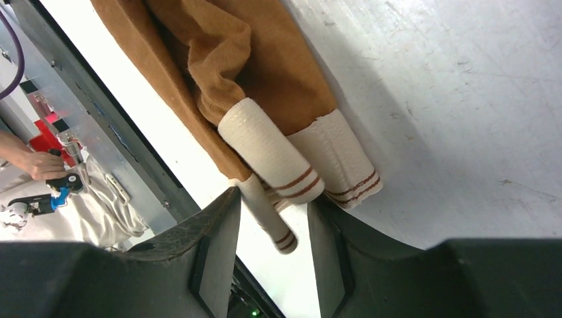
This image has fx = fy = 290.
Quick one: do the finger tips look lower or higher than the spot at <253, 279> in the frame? higher
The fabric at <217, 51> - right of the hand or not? nope
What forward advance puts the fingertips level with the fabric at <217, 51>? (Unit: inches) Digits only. 0.5
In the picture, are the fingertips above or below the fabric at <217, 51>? below
